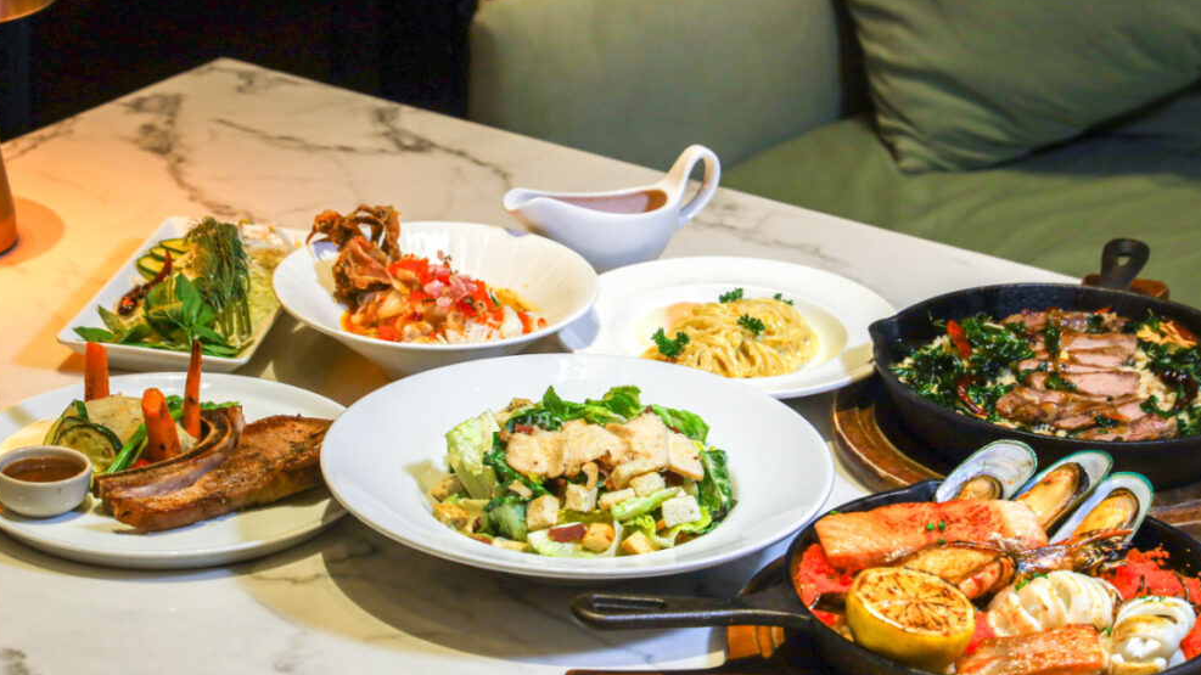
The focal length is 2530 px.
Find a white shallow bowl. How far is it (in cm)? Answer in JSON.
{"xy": [455, 394], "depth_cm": 161.4}
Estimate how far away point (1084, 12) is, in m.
2.673
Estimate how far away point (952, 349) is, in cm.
173.1
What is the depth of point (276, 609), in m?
1.466
